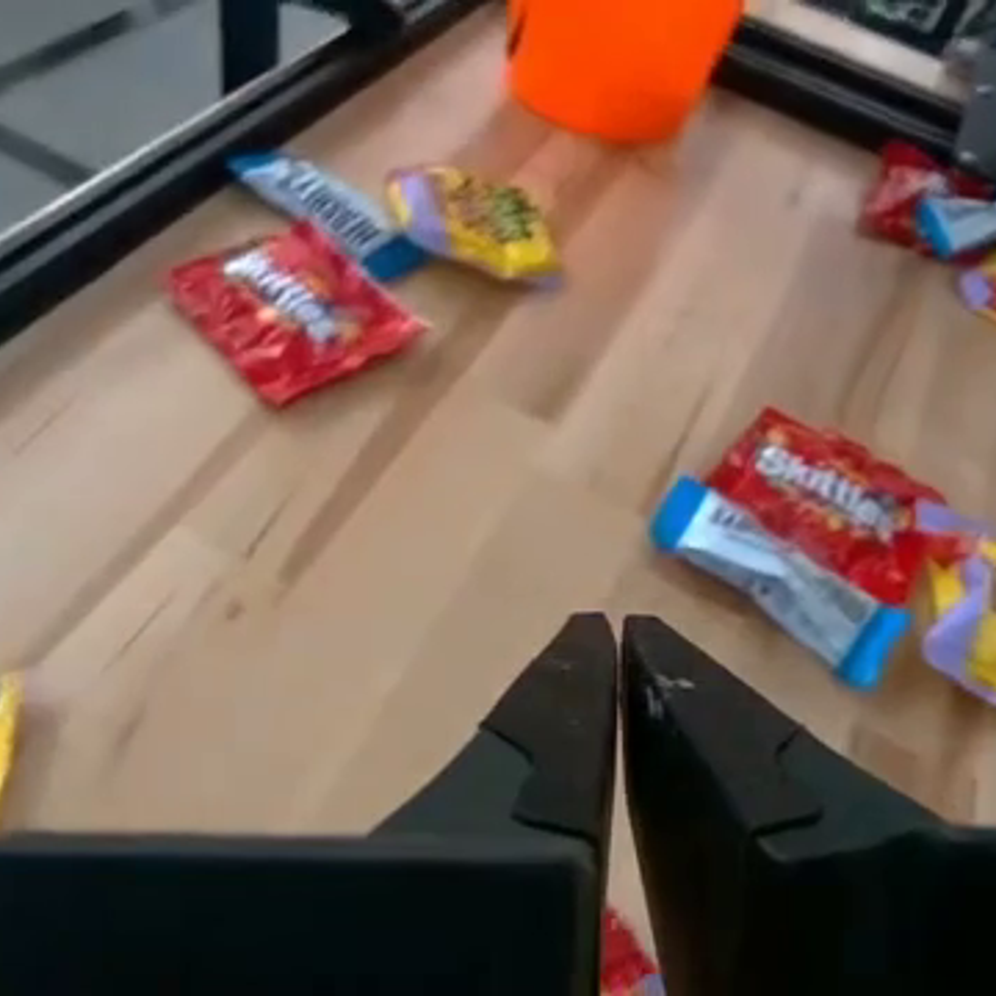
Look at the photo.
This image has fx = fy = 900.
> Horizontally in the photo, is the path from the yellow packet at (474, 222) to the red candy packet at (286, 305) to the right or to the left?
left
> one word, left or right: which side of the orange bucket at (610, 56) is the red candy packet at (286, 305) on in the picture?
left
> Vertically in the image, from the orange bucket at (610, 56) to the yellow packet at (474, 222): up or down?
down
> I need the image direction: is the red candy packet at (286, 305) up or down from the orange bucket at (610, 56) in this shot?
down
